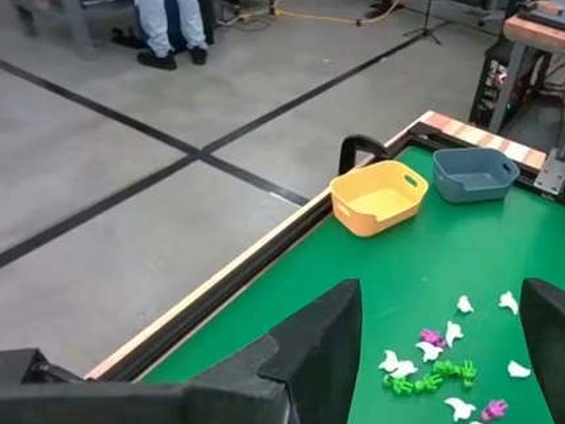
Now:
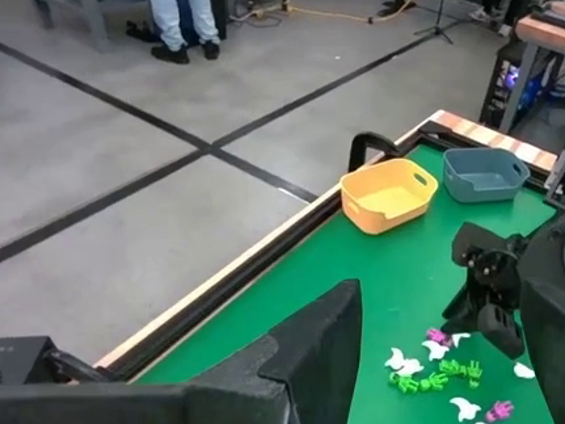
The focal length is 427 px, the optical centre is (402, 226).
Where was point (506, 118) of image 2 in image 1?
[496, 118]
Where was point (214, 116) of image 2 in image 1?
[203, 121]
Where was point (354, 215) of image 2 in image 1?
[345, 218]
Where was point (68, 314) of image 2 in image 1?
[59, 325]
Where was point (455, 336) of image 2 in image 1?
[449, 337]
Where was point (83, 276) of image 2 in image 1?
[73, 286]
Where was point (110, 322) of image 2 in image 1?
[102, 332]
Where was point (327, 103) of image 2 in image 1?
[316, 106]
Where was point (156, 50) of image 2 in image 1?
[143, 56]
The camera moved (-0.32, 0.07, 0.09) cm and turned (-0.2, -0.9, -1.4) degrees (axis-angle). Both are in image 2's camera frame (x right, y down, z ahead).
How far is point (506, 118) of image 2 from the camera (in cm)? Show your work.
In image 1: (496, 118)
Lens distortion: small
Corrected for the turn = (496, 118) rotated by (0.2, 0.9, 1.4) degrees = (506, 118)
Disparity in x = 506 - 506 = 0 px, too small to triangulate
Depth by eye ≈ 250.9 cm
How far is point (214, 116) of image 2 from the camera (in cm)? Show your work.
In image 1: (203, 121)
Lens distortion: small
Corrected for the turn = (203, 121) rotated by (0.2, 0.9, 1.4) degrees = (214, 115)
Disparity in y = 115 - 116 = -1 px, too small to triangulate
Depth by eye ≈ 264.8 cm
